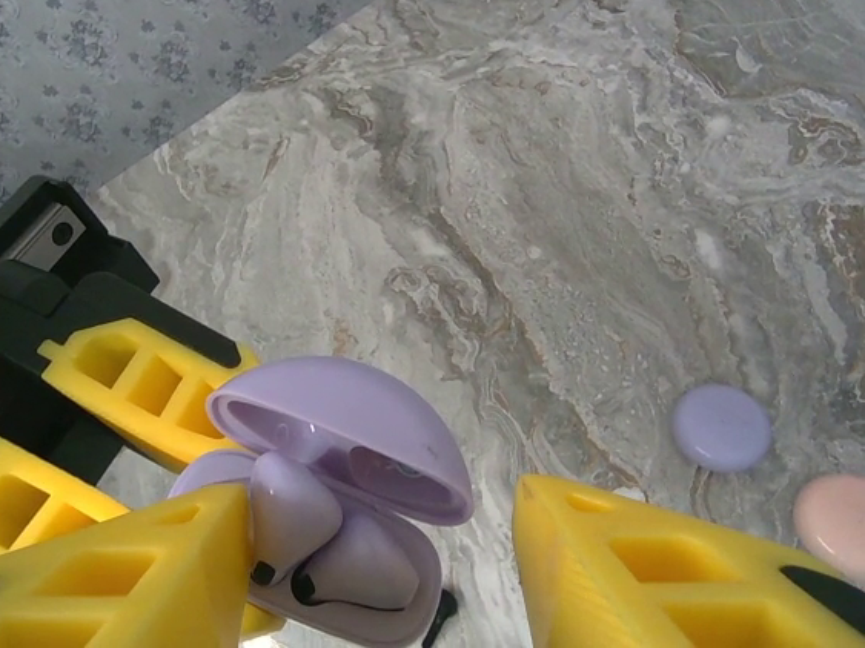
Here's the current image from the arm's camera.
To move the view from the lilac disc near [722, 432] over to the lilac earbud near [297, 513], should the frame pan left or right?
Left.
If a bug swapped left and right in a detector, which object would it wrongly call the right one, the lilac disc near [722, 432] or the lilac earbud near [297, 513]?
The lilac earbud.
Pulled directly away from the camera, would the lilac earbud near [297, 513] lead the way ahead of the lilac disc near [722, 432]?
No.
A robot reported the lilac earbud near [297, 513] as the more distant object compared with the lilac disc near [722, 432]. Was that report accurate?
No.
